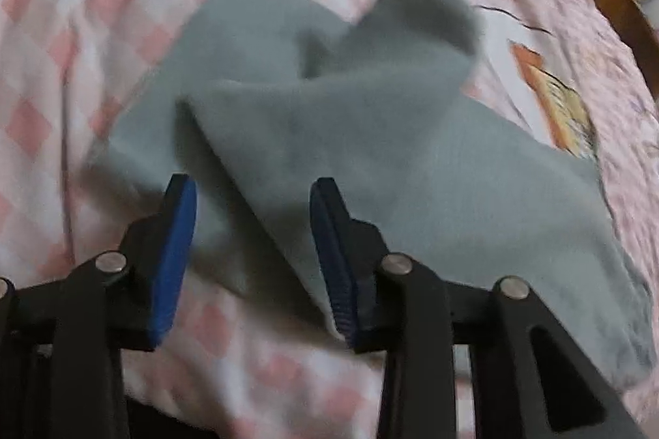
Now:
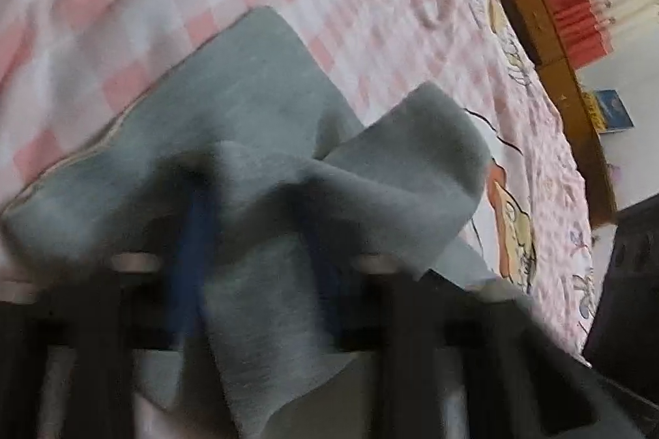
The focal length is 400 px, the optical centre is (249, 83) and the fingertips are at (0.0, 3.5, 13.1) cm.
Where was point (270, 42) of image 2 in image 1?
out of view
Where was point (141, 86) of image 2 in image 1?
[165, 42]
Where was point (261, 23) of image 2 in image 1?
out of view
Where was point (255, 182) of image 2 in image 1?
[267, 85]
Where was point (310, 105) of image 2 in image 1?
[304, 25]
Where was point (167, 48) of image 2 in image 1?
[178, 11]
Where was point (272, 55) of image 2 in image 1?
out of view
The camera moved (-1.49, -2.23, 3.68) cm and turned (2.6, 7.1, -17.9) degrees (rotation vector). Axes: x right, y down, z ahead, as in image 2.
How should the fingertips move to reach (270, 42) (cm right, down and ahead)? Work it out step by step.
In image 1: out of view, so can't triangulate
Depth by eye ≈ 15.4 cm
Right of the camera = (x − centre x) × depth ÷ focal length = (270 − 249) × 15.4 ÷ 400 = 0.8 cm
Down from the camera = (y − centre y) × depth ÷ focal length = (42 − 83) × 15.4 ÷ 400 = -1.6 cm
From the fingertips = (right, down, depth) − fingertips = (0.8, -1.6, 15.4) − (0.0, 3.5, 13.1) = (0.8, -5.1, 2.3) cm
Between the fingers? no
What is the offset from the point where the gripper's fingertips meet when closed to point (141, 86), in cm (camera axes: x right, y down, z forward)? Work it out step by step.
In image 1: (165, 42)
Lens distortion: small
With the camera's turn undone = (165, 42) rotated by (-2.6, -7.1, 17.9) degrees = (128, 27)
Shift in y = 27 − 86 = -59 px
Pixels from centre = 27 − 83 = -56 px
Depth = (focal length × move down − pixels from centre × move ahead) ÷ shift = (400 × (-2.23) − (-56) × 3.68) ÷ (-59) = (-892 − (-206.08)) ÷ (-59) = -685.92 ÷ (-59) = 11.6 cm
Right of the camera = (x − centre x) × depth ÷ focal length = (141 − 249) × 11.6 ÷ 400 = -3.1 cm
Down from the camera = (y − centre y) × depth ÷ focal length = (86 − 83) × 11.6 ÷ 400 = 0.1 cm
From the fingertips = (right, down, depth) − fingertips = (-3.1, 0.1, 11.6) − (0.0, 3.5, 13.1) = (-3.1, -3.4, -1.5) cm
Between the fingers? no
